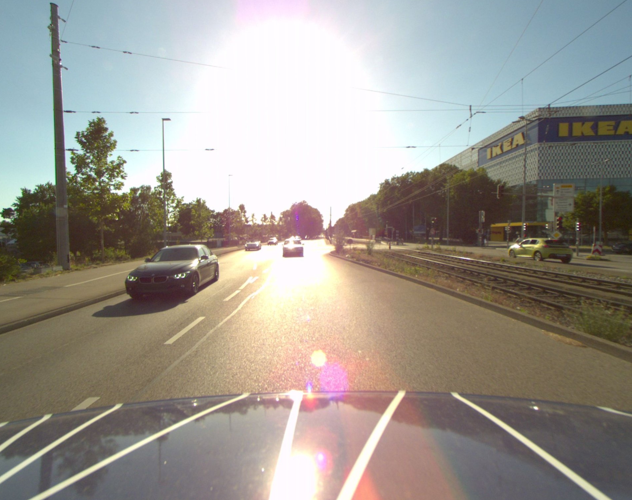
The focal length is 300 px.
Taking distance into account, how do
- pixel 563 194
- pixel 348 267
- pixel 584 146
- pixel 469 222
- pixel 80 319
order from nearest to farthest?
pixel 80 319 → pixel 348 267 → pixel 563 194 → pixel 469 222 → pixel 584 146

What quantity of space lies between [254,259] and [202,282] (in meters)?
13.4

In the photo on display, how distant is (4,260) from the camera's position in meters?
10.3

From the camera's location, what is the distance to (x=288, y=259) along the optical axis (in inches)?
846

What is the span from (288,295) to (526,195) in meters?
34.7

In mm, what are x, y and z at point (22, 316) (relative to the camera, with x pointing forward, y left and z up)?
(6491, 6636, -1483)

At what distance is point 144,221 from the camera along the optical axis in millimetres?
70539

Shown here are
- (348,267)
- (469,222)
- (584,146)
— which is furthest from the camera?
(584,146)

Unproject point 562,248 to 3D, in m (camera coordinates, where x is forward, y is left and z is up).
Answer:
(18.34, -14.27, 0.12)

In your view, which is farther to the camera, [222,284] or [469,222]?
[469,222]

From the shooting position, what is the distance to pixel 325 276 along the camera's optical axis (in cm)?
1179

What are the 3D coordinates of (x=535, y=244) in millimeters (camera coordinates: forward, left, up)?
(19360, -13430, 356)

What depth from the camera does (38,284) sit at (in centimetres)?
1028

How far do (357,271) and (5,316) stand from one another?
35.8 ft

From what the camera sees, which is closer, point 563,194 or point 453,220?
point 563,194

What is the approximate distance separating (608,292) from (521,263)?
944cm

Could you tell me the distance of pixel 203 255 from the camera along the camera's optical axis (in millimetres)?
10172

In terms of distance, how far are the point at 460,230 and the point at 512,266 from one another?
2274 inches

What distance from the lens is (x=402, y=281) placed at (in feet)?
32.1

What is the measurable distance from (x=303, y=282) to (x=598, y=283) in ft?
34.9

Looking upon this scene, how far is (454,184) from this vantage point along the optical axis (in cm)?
6939

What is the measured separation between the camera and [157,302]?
316 inches

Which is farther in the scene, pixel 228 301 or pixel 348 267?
pixel 348 267
